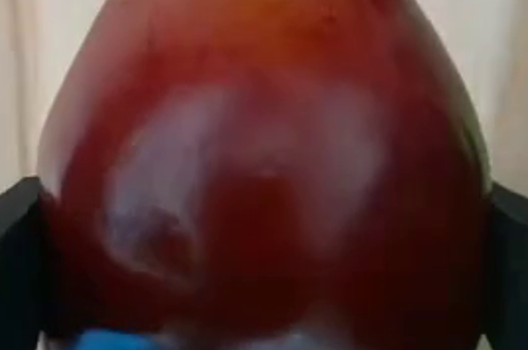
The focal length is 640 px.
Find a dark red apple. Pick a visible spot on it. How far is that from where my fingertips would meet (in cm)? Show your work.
Where the fingertips would meet: pixel (259, 209), depth ~ 11.0 cm
Dark red apple: pixel (259, 158), depth ~ 8.2 cm
Forward = object depth - fingertip depth = 8.2 - 11.0 = -2.8 cm
Right of the fingertips ~ -0.3 cm
Down from the fingertips ~ -1.1 cm
Straight-line distance = sqrt(forward**2 + right**2 + down**2) = sqrt((-2.8)**2 + (-0.3)**2 + (-1.1)**2) = 3.0 cm
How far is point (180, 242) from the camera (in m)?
0.084
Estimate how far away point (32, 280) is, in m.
0.090
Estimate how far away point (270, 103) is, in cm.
8.3
